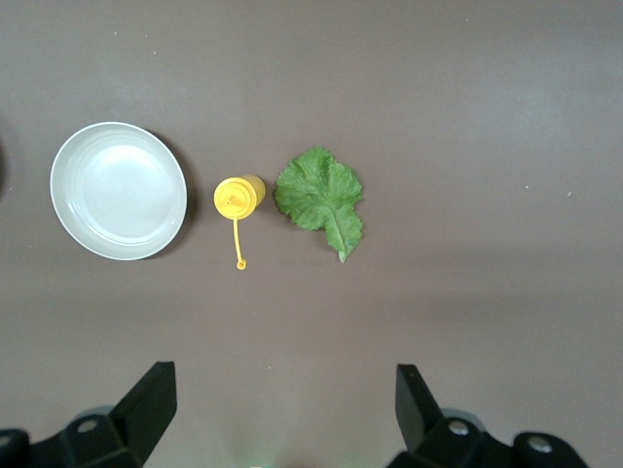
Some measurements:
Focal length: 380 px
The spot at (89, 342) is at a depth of sixty-one centimetres.
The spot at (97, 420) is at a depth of eleven centimetres.
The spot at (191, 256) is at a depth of fifty-eight centimetres.
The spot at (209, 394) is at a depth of sixty-three centimetres.
